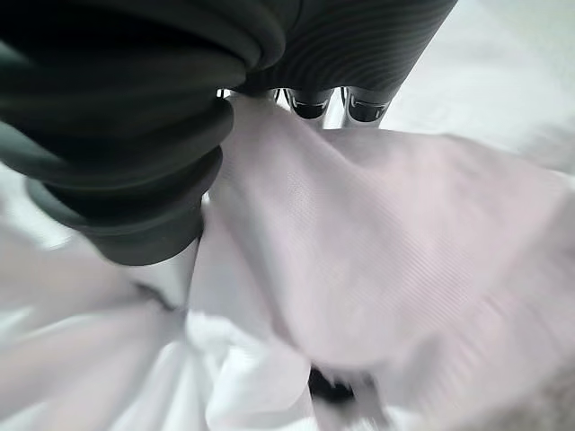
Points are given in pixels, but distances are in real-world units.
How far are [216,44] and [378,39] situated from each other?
0.161ft

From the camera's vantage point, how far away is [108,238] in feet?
0.20

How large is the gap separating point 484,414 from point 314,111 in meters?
0.11

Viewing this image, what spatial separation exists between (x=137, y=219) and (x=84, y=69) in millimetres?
31

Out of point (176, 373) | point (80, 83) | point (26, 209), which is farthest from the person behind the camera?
point (26, 209)

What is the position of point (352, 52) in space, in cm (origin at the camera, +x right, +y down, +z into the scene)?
(2.1, -4.7, 7.5)

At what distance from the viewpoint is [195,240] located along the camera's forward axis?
74mm

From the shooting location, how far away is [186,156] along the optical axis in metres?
0.06

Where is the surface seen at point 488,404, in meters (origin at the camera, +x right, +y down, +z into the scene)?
(0.065, 0.053, 0.084)

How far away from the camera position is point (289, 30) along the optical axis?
0.07 m

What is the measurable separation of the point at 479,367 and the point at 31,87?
0.12 m

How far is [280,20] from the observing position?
62mm

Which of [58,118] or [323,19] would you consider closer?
[58,118]

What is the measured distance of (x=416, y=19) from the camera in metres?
0.07

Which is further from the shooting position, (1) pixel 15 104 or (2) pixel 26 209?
(2) pixel 26 209

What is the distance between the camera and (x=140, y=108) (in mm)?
44

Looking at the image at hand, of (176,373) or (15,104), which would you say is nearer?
(15,104)

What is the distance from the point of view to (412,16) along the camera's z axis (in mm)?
69

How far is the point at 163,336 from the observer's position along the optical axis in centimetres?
11.3

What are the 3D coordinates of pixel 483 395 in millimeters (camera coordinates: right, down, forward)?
(63, 50, 84)

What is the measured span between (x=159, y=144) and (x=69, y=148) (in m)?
0.01

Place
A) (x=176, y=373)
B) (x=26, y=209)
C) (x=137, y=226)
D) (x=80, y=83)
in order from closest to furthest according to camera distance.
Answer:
(x=80, y=83), (x=137, y=226), (x=176, y=373), (x=26, y=209)

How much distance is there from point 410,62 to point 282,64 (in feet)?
0.13
